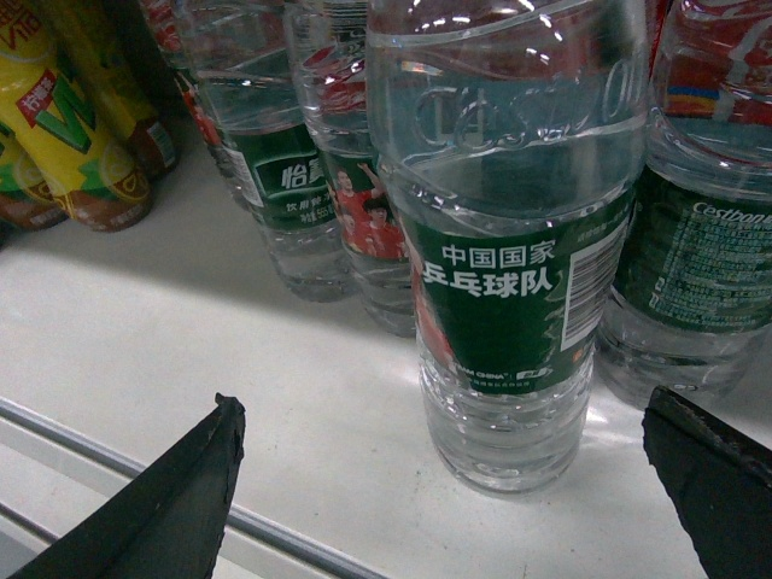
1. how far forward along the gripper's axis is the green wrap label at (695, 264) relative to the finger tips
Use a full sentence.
Moving straight along its axis, the tool tip reaches the level of the green wrap label at (695, 264) after 6.3 centimetres.
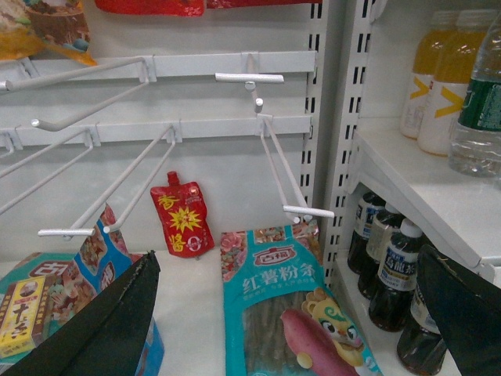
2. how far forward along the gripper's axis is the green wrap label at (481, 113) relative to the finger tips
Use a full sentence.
Moving straight along its axis, the tool tip reaches the level of the green wrap label at (481, 113) after 28.4 centimetres.
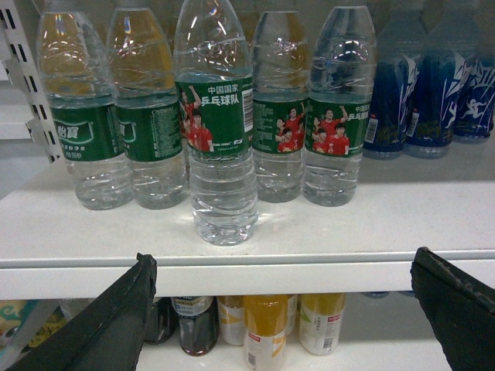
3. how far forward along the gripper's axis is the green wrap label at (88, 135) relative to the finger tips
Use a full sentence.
Moving straight along its axis, the tool tip reaches the level of the green wrap label at (88, 135) after 21.1 centimetres.
